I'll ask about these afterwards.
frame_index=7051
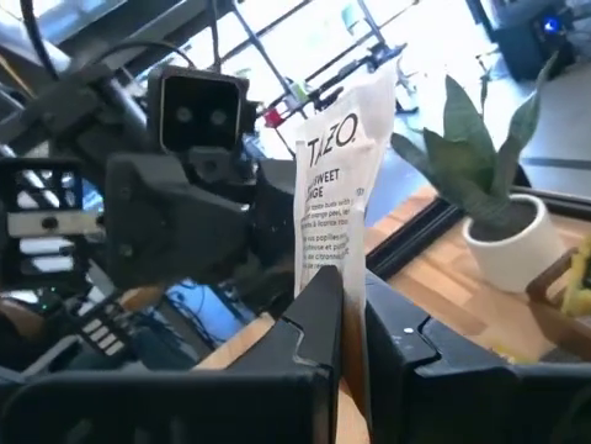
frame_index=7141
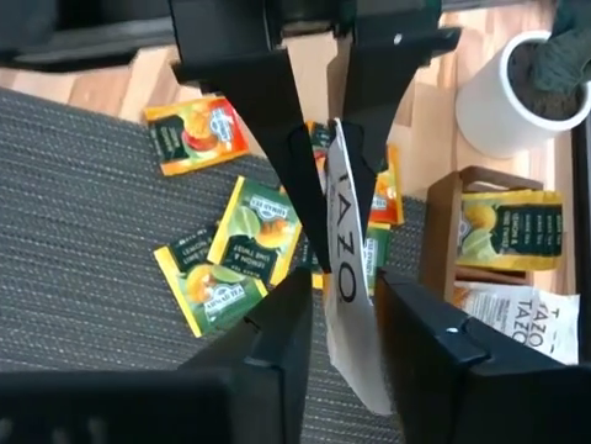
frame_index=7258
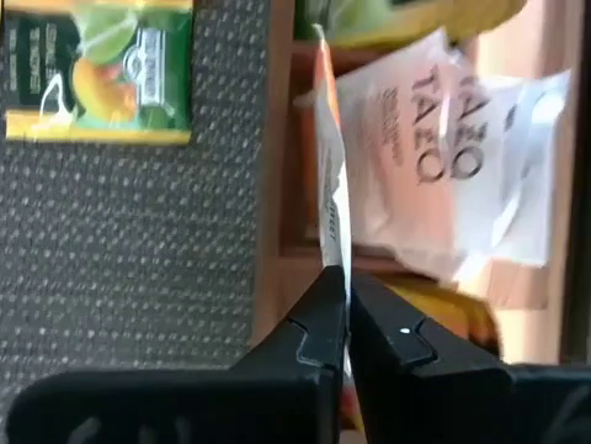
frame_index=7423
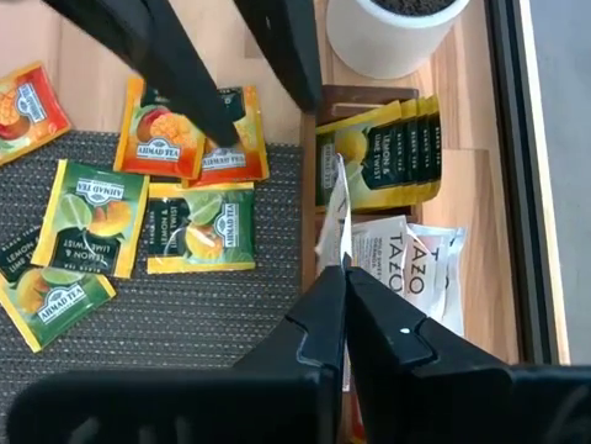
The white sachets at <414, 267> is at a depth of 23 centimetres.
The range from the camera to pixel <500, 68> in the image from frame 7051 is 351 centimetres.
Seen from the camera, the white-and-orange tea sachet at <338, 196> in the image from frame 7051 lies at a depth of 10 centimetres.
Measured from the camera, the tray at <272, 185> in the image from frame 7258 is 15 centimetres away.
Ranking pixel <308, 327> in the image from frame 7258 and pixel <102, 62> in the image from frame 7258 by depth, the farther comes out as pixel <102, 62> in the image from frame 7258.
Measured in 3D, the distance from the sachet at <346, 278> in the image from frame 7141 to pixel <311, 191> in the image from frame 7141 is 3 centimetres.
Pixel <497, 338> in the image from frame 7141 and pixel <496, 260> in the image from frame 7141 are 29 centimetres apart.
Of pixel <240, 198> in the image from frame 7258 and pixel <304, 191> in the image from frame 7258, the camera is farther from pixel <240, 198> in the image from frame 7258.
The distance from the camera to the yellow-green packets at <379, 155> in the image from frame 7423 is 26 centimetres.
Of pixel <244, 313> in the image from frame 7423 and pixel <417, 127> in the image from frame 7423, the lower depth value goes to pixel <417, 127> in the image from frame 7423.
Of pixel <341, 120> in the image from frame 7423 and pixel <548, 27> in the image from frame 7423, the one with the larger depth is pixel <548, 27> in the image from frame 7423.
